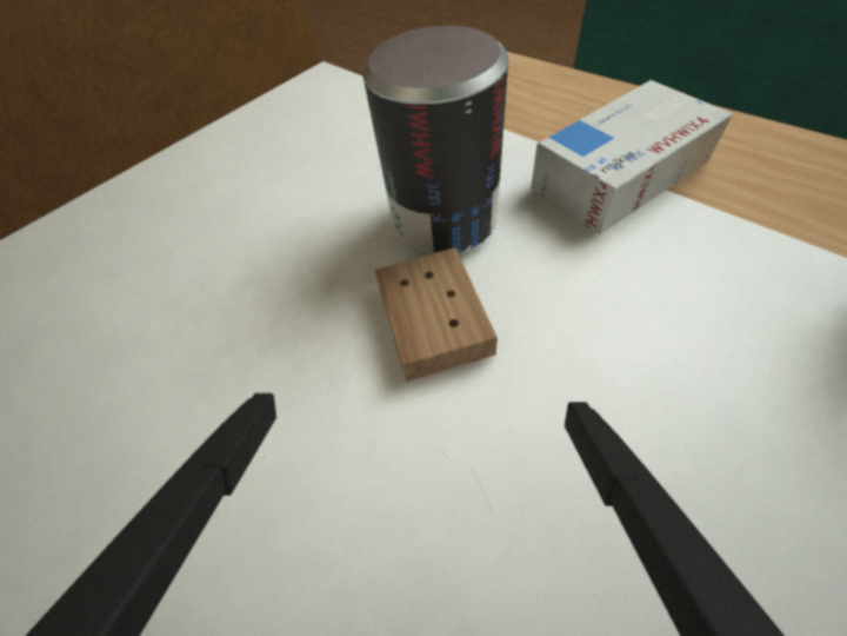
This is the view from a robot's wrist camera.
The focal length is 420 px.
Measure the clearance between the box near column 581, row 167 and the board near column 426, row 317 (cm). About 8.9 cm
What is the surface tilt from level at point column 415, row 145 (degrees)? About 90 deg
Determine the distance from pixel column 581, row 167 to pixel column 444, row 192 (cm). About 9.4 cm
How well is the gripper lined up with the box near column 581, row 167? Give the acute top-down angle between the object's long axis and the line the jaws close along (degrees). About 37 deg
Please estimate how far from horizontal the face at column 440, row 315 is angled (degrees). About 0 deg
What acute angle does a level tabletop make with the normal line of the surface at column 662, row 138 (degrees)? About 90 deg
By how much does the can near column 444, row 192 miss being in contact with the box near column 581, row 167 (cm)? About 3.3 cm
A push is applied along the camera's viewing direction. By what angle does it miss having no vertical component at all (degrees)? About 55 deg
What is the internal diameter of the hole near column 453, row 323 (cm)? About 0.6 cm
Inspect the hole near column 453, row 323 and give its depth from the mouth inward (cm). About 0.7 cm
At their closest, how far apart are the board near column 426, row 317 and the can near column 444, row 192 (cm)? About 0.7 cm
